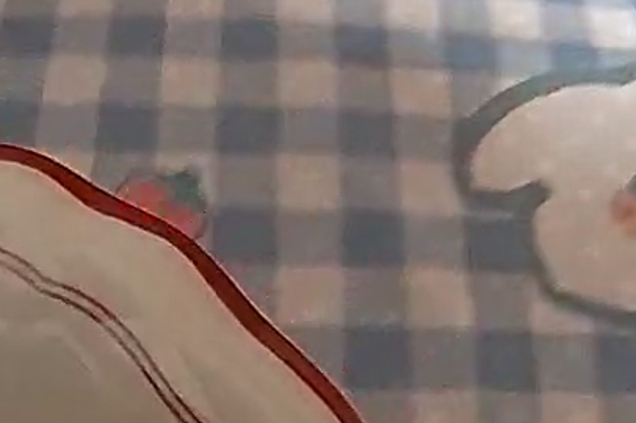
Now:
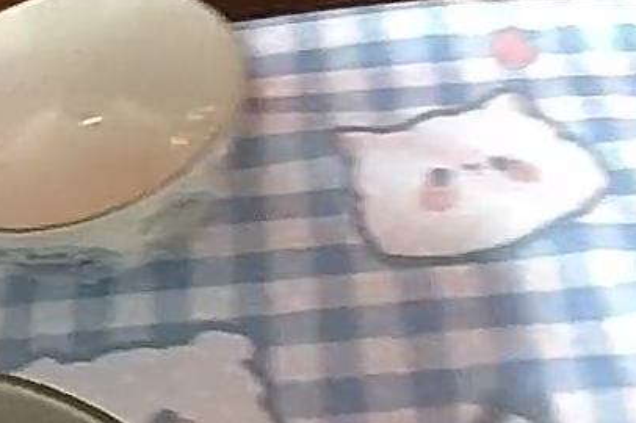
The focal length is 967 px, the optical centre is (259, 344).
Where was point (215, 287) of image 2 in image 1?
out of view
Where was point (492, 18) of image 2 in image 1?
out of view
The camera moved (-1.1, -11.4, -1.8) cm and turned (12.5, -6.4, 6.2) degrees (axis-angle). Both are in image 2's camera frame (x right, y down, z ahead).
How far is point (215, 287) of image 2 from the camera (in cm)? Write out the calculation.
Same point in image 1: out of view, so can't triangulate
Estimated depth ≈ 34.9 cm
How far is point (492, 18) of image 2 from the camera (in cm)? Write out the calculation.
Same point in image 1: out of view, so can't triangulate
Estimated depth ≈ 41.1 cm
